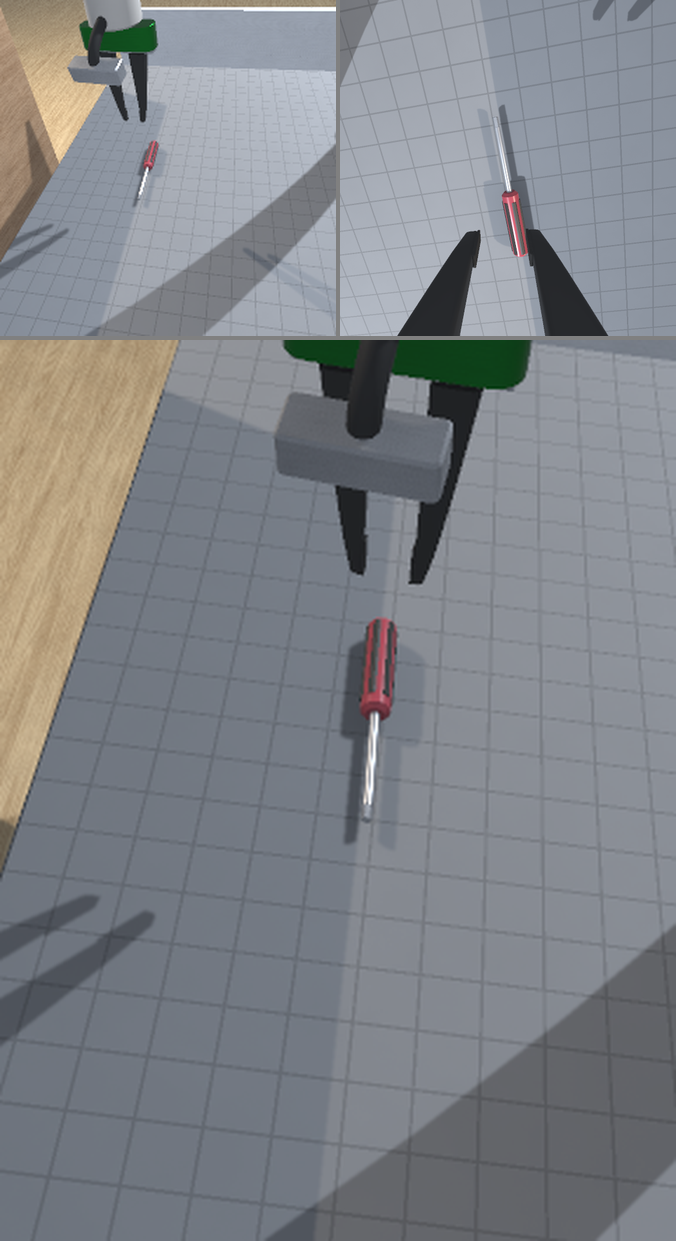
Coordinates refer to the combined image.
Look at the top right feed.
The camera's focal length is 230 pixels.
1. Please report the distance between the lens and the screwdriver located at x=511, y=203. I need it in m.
0.234 m, roughly.
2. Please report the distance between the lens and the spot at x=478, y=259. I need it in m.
0.274 m, roughly.
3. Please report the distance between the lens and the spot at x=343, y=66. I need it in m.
0.224 m, roughly.
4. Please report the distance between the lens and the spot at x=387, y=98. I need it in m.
0.231 m, roughly.
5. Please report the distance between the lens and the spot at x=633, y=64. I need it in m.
0.214 m, roughly.
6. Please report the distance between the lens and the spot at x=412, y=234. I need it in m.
0.269 m, roughly.
